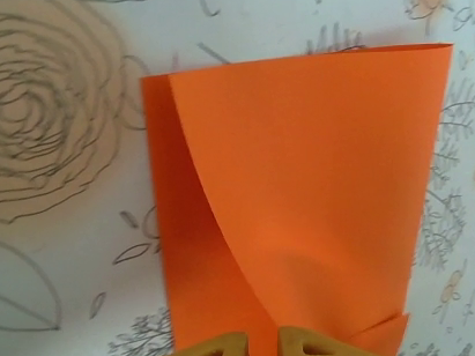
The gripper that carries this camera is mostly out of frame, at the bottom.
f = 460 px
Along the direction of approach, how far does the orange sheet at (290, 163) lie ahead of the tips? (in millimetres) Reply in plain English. The gripper's remaining advance to be level with the orange sheet at (290, 163) is 36mm.
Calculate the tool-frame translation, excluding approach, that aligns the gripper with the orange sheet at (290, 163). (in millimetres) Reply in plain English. Aligning the claw with the orange sheet at (290, 163) in the end effector's frame takes 7mm right and 26mm up.
